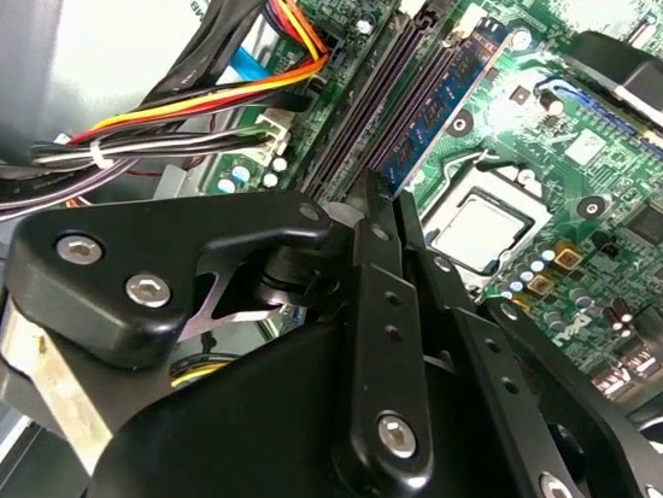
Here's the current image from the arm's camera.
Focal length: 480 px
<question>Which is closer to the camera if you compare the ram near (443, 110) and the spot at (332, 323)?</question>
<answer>spot at (332, 323)</answer>
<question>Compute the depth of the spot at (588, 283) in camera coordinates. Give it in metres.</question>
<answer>0.238</answer>
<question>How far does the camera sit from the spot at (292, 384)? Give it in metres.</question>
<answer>0.076</answer>
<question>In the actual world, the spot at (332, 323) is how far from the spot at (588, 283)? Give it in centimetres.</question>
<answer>19.4</answer>
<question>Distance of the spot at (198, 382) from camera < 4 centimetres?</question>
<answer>No</answer>
